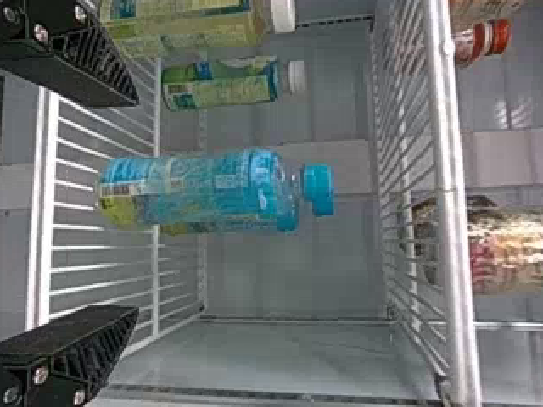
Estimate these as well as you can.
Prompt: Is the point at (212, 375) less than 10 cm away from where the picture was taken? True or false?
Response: False.

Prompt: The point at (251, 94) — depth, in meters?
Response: Approx. 0.443 m.

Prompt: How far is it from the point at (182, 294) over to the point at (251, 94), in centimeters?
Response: Approx. 30.5 cm.

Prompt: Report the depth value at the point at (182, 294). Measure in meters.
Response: Approx. 0.544 m.

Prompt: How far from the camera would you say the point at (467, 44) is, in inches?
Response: Approx. 16.2 in.

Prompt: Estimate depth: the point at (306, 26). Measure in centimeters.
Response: Approx. 59.4 cm.

